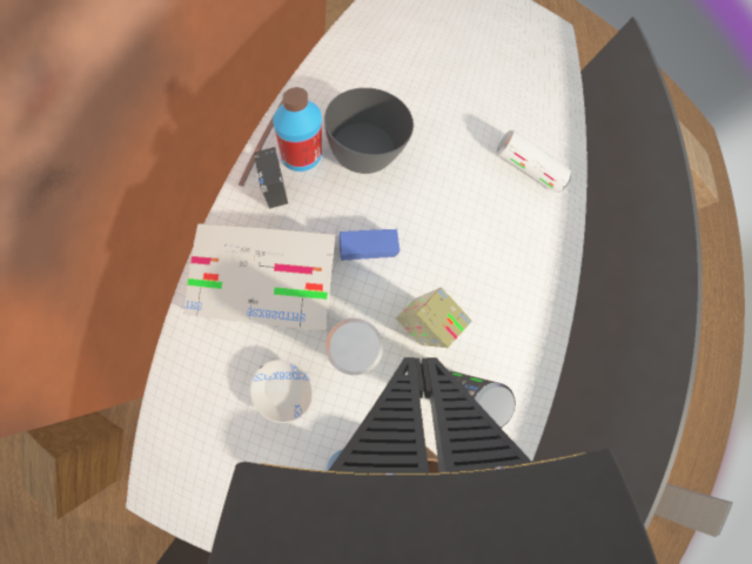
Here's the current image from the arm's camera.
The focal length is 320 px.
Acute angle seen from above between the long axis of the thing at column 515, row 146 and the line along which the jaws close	24°
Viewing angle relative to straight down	13°
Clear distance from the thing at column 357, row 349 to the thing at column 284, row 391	0.037 m
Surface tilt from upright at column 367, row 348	90°
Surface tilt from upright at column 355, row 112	13°
